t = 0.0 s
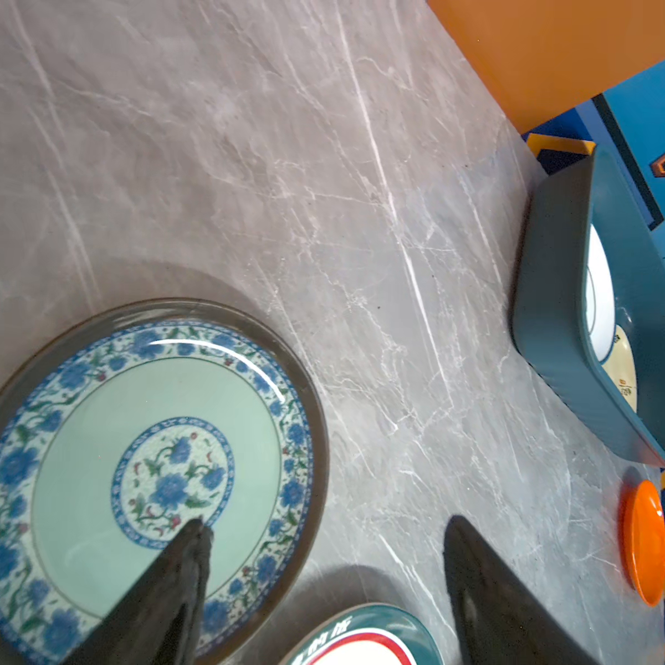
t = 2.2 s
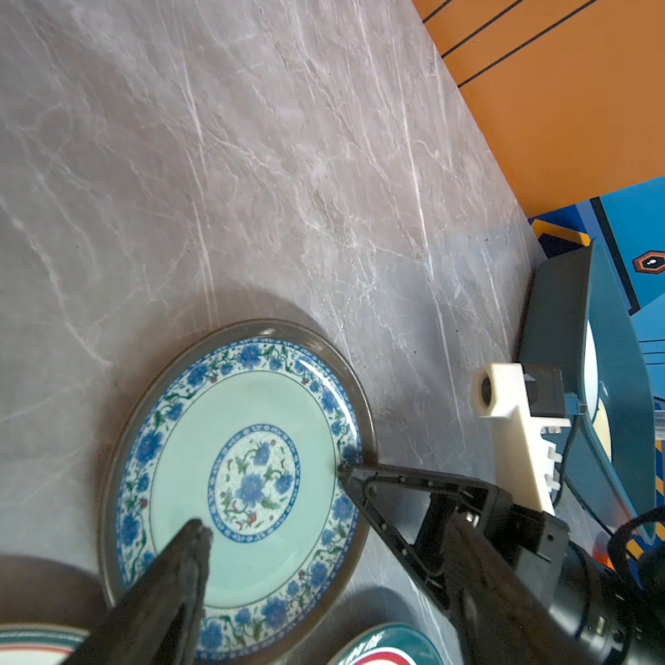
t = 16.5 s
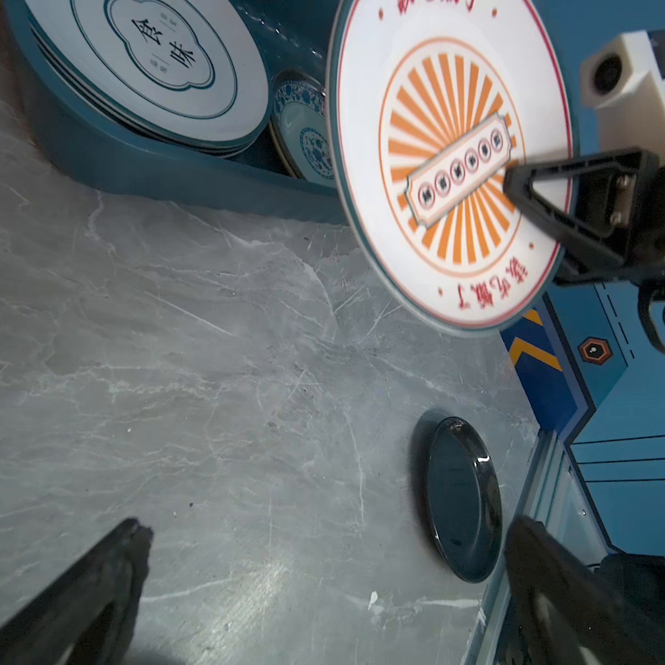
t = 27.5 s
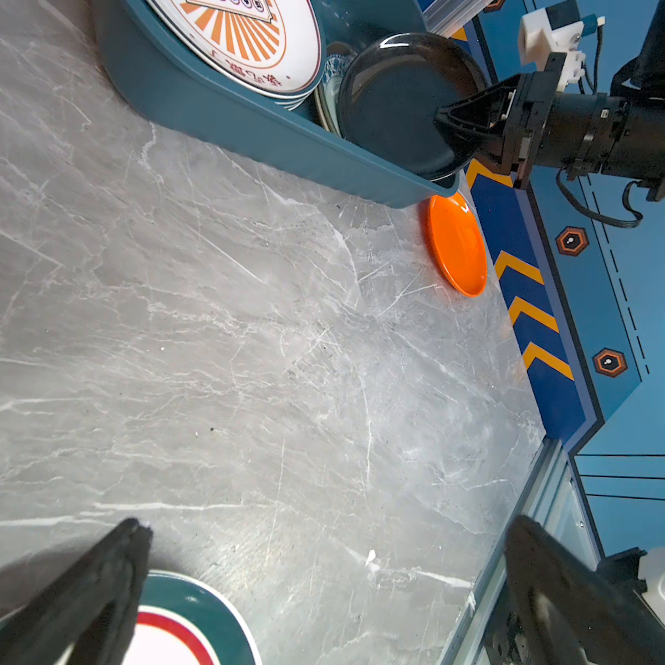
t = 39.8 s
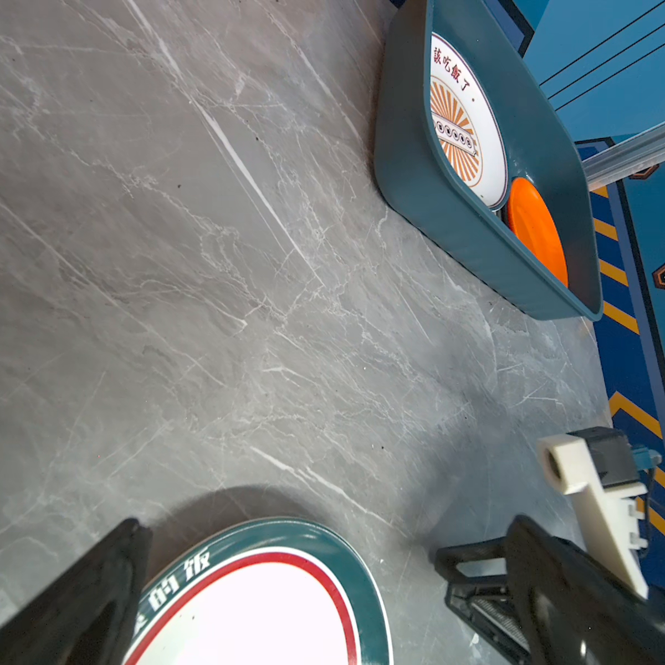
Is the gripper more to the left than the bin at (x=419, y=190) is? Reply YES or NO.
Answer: YES
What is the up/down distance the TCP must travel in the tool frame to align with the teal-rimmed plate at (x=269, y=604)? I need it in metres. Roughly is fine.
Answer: 0.12 down
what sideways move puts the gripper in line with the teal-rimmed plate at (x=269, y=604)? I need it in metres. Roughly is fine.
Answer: 0.03 left
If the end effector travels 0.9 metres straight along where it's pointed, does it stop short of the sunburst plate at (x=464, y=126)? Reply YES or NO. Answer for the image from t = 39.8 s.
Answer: NO
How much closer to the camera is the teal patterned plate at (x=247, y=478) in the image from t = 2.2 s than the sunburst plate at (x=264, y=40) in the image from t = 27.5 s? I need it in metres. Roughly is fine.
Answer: 0.11
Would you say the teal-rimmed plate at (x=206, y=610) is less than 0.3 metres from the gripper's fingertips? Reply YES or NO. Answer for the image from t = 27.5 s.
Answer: YES
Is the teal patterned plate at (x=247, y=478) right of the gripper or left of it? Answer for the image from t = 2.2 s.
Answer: left
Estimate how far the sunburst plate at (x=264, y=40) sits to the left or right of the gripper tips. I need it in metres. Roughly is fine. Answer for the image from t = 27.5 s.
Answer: 0.05 left
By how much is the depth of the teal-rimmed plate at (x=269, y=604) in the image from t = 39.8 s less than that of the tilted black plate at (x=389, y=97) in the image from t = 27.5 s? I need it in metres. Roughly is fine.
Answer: 0.19
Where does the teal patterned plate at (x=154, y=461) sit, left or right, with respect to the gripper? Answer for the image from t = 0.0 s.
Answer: left
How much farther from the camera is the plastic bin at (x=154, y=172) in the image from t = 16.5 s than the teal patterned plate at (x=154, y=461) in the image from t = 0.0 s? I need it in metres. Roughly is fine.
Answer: 0.04
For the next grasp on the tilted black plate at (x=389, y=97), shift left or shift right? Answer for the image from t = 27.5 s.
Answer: right
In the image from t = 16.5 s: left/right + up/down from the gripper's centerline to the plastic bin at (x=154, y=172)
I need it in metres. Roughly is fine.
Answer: 0.10 left / 0.07 up
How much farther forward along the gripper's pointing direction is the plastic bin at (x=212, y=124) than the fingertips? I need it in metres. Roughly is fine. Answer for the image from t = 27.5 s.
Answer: 0.21
